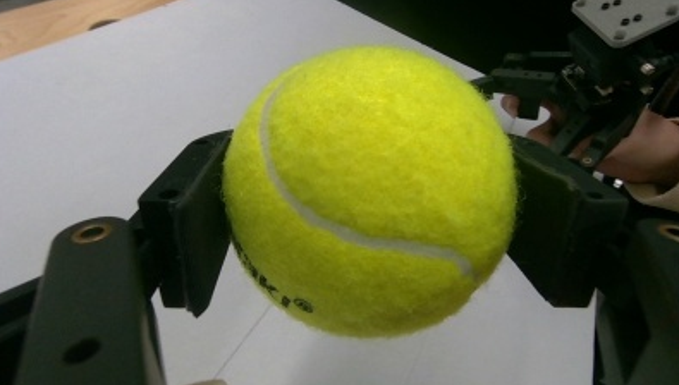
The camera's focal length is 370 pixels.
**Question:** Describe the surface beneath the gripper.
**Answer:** It is a plain white surface, with a bit of wood visible at the top left.

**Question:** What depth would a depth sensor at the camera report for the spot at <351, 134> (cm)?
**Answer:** roughly 7.2 cm

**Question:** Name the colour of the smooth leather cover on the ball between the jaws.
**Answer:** It isn't smooth leather; it's fuzzy felt, yellow-green.

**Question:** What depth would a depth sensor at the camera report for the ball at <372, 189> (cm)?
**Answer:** roughly 7.1 cm

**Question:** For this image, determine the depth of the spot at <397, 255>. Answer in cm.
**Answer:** roughly 7.3 cm

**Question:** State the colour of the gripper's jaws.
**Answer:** Black

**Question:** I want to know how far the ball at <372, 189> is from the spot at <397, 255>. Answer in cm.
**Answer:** roughly 1.4 cm

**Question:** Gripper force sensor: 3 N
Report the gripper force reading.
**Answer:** 3 N

